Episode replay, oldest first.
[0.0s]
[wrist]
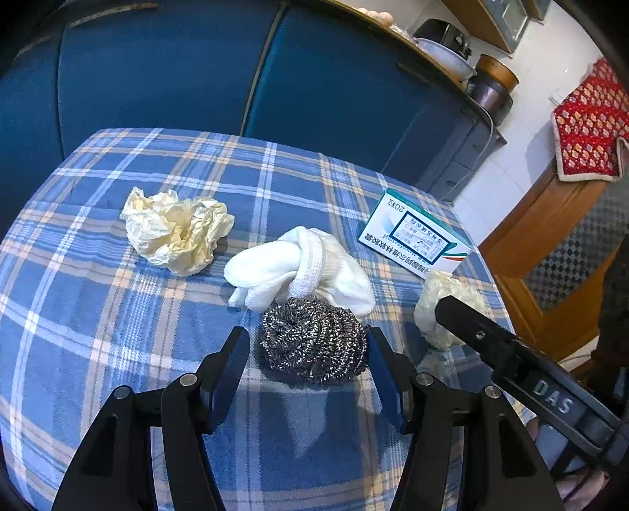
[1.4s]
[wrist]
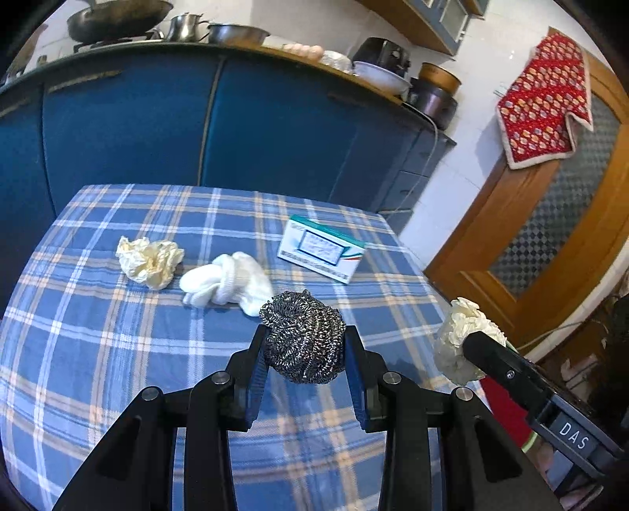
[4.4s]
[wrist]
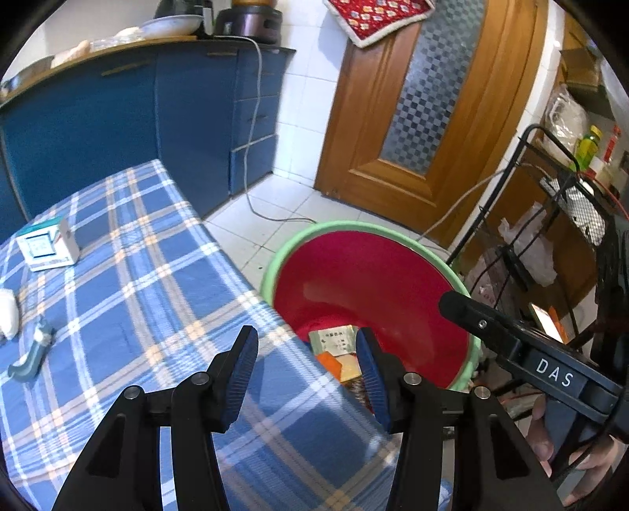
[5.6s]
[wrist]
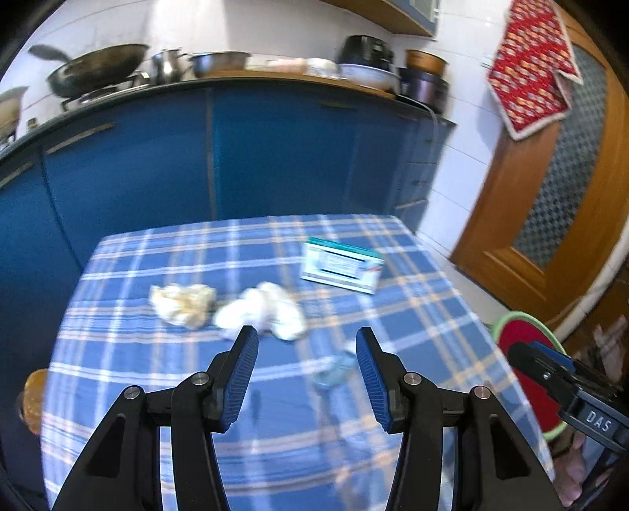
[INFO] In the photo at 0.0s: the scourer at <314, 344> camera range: 101mm
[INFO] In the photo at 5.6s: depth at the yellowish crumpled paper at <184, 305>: 203mm
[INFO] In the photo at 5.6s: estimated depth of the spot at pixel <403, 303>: 285mm
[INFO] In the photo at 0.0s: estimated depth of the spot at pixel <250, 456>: 88mm
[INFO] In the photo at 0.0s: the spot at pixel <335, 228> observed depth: 205mm
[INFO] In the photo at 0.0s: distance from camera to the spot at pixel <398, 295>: 182mm
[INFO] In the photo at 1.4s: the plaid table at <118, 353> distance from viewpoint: 143mm
